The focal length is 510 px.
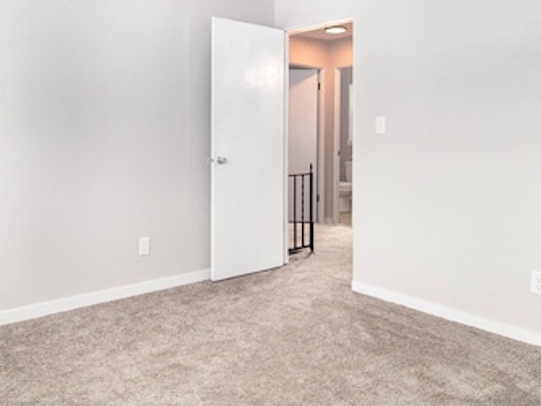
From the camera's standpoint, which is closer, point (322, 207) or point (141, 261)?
point (141, 261)

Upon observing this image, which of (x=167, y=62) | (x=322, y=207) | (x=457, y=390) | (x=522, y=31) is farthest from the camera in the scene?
(x=322, y=207)

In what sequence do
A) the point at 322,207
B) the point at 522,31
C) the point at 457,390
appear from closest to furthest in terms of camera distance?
the point at 457,390, the point at 522,31, the point at 322,207

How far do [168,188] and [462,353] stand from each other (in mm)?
2130

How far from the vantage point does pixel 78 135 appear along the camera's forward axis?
10.4 ft

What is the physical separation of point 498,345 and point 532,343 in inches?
7.5

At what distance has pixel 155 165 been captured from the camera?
3.61 meters

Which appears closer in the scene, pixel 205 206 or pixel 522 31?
pixel 522 31

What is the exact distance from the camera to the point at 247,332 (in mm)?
2996

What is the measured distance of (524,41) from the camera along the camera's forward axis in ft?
9.54

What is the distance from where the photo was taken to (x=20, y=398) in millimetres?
2167

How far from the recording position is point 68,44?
303cm

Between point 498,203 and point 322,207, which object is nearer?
point 498,203

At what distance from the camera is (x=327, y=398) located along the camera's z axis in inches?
91.2

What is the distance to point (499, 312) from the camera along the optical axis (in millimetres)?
3178

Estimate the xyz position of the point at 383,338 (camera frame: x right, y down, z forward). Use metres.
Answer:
(0.61, 0.74, 3.01)

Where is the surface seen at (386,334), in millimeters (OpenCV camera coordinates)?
(647, 733, 3084)

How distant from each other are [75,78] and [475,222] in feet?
8.67

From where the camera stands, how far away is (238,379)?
2445 millimetres

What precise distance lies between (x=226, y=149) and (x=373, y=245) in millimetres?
1275

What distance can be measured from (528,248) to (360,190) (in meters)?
1.13

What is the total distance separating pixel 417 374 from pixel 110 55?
8.53ft

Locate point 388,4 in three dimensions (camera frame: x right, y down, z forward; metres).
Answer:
(0.81, -1.38, 3.49)
